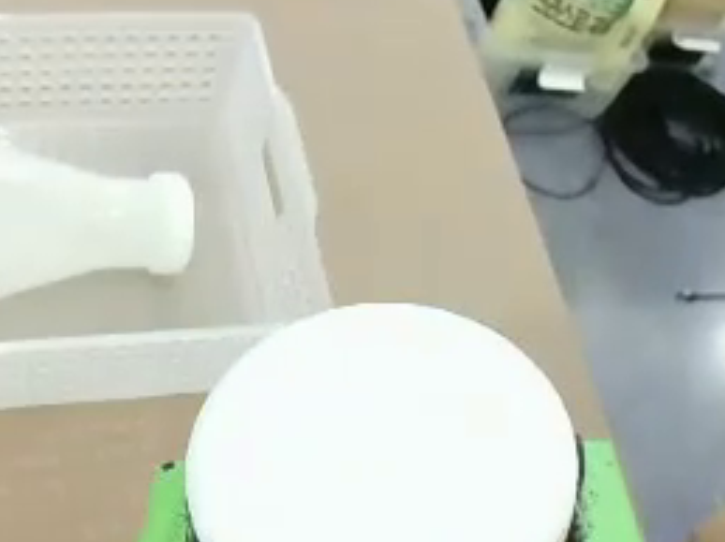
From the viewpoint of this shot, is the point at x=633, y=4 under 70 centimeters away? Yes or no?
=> No.
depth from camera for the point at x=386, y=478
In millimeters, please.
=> Approximately 128 millimeters.
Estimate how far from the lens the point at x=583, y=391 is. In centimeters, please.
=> Approximately 56.9 centimeters.
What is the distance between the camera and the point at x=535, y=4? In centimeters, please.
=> Approximately 180.8 centimeters.
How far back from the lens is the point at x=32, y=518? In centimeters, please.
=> Approximately 44.8 centimeters.
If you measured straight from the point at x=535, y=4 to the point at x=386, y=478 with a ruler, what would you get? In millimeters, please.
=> Approximately 1785 millimeters.
